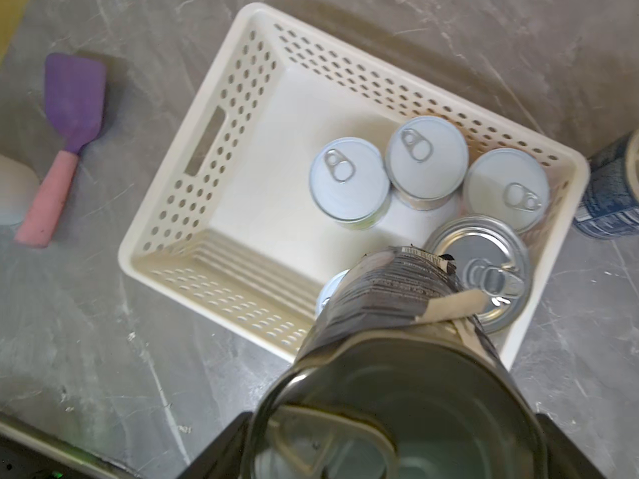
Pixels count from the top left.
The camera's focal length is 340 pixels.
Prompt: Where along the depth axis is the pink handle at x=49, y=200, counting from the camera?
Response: 433mm.

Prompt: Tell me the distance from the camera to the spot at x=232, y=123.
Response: 380mm.

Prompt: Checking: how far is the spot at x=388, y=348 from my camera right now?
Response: 77mm.

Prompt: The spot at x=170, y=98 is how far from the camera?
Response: 436mm.

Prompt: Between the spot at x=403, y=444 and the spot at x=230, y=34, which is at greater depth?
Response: The spot at x=230, y=34.

